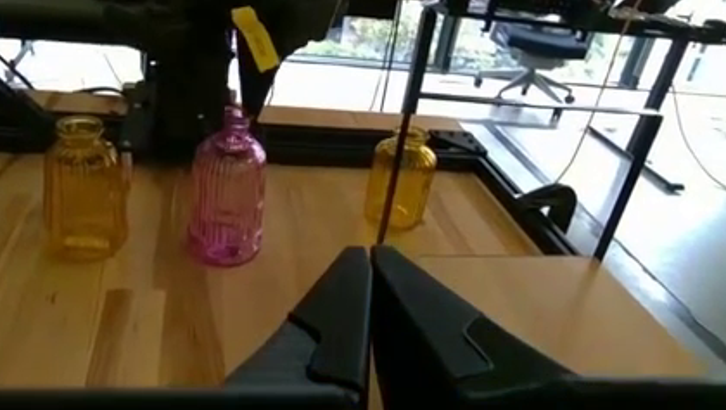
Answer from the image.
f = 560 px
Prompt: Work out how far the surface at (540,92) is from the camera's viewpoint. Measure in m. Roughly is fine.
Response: Somewhere near 3.8 m.

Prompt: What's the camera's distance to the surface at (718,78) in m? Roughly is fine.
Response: 4.1 m or so.

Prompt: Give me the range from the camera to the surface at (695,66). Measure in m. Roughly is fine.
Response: Estimated at 4.0 m.

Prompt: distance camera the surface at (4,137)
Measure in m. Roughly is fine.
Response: Close to 0.6 m.

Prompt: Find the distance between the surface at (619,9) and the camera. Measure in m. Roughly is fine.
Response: 2.8 m, roughly.

